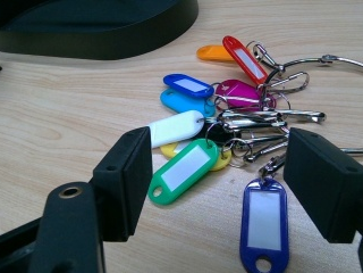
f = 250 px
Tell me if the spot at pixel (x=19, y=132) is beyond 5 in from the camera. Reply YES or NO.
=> YES
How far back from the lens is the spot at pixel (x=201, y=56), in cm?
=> 21.2 cm
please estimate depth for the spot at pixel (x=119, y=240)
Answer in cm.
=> 7.5 cm
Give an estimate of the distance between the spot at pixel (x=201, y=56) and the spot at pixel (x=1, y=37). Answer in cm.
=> 23.5 cm
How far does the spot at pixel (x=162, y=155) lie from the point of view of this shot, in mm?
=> 158 mm
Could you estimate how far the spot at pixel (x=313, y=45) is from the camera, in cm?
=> 19.4 cm
